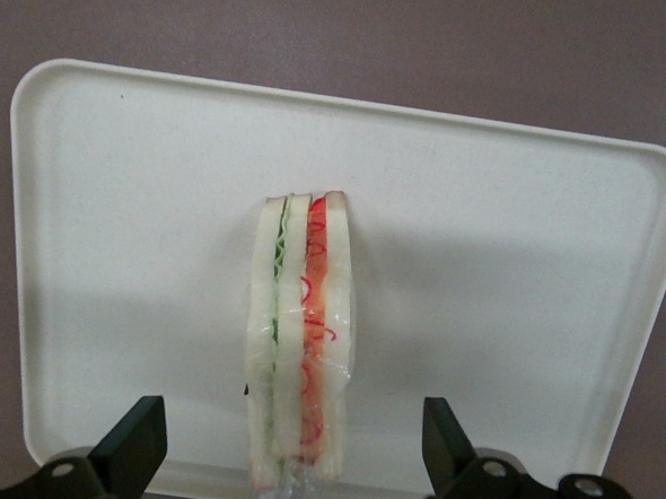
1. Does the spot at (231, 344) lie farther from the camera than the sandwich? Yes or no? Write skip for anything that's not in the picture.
yes
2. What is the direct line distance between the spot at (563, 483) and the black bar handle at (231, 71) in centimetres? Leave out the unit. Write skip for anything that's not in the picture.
skip
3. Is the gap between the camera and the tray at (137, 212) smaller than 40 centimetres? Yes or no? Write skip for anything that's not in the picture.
yes
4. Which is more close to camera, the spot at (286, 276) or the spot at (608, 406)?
spot at (286, 276)
